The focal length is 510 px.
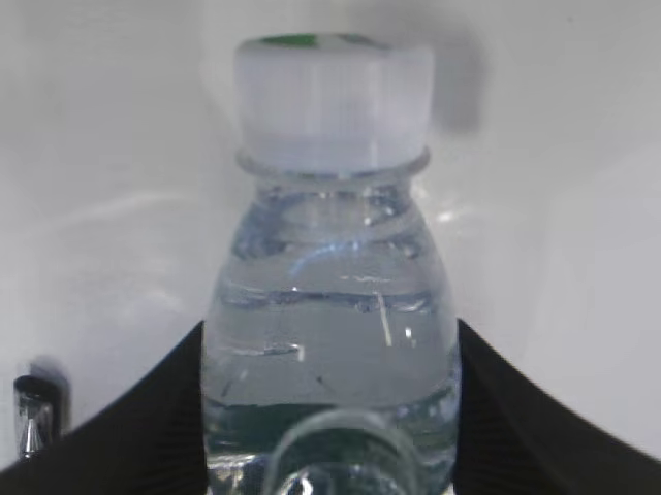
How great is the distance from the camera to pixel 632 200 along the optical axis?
6.15 inches

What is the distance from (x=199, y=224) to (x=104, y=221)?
2.7 cm

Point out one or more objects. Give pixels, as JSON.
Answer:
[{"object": "clear shoulder", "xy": [331, 310]}]

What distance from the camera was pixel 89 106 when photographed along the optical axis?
13.6 cm

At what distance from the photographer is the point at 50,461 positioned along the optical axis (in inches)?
2.63

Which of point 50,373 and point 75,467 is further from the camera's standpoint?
point 50,373

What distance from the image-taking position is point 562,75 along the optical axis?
140 millimetres

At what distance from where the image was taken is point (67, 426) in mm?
178

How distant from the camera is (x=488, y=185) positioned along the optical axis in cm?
15.2

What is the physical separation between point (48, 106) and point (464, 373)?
0.404 feet

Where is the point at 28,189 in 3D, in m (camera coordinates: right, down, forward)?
(-0.086, -0.011, 0.144)

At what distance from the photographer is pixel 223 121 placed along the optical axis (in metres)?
0.14

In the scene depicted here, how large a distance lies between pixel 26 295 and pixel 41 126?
0.05 m

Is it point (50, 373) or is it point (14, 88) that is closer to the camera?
point (14, 88)

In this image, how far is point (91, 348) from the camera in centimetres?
16.6

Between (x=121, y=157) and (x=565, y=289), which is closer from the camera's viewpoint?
(x=121, y=157)

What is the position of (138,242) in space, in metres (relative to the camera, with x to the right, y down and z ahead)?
(-0.058, 0.005, 0.152)
